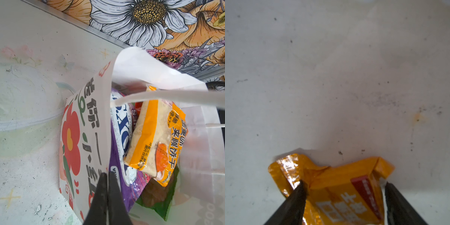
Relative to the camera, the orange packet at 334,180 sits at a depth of 77 millimetres.
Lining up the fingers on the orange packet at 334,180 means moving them 6 millimetres left and 22 millimetres up.
